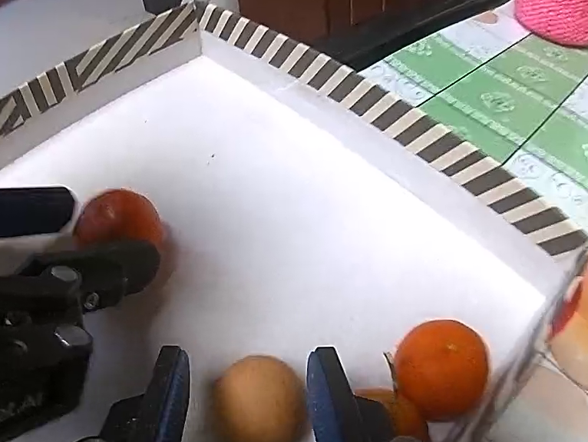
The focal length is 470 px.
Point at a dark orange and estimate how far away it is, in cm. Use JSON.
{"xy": [121, 221], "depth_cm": 15.7}
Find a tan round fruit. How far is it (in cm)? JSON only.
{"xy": [259, 406], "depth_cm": 12.0}
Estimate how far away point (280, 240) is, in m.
0.178
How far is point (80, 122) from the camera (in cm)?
23.0
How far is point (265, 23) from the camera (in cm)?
152.8
